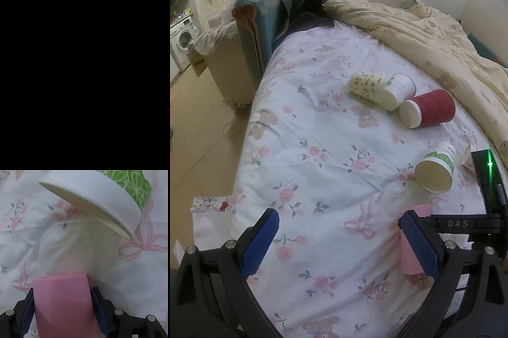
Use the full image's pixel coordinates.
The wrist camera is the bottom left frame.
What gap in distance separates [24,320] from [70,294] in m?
0.04

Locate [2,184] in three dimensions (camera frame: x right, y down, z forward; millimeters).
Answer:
(-155, -146, 161)

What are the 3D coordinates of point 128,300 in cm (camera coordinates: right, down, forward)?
(4.3, 4.2, 9.8)

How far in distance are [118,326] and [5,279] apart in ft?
0.64

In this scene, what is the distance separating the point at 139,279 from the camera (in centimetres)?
9.3

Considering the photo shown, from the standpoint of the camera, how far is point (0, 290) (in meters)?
0.18

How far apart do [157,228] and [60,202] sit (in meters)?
0.10

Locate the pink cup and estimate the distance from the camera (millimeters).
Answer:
[67, 322], 78 millimeters

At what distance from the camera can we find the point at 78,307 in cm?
8.3

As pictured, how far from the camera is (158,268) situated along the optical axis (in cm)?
8.5

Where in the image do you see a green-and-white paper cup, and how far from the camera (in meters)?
(107, 181), 0.041 meters

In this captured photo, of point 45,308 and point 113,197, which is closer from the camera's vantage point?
point 113,197

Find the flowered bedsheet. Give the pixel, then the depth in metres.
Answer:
(154, 276), 0.087 metres

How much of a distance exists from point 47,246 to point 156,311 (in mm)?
137

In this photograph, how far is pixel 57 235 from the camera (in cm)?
12.5

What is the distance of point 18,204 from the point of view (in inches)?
5.65

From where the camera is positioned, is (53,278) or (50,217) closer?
(53,278)

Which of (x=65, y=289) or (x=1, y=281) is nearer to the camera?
(x=65, y=289)

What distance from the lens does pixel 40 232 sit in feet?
0.43

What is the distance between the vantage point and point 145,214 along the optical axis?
85 millimetres
